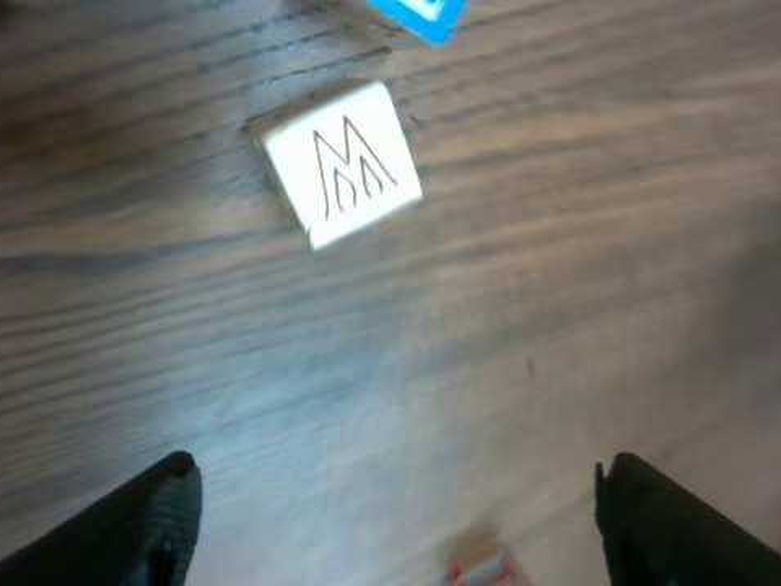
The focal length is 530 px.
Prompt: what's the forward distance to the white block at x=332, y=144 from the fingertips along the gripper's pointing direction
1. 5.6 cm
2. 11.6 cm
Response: 1

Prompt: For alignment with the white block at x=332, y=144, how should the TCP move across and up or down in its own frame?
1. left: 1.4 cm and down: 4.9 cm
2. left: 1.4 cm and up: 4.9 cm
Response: 2

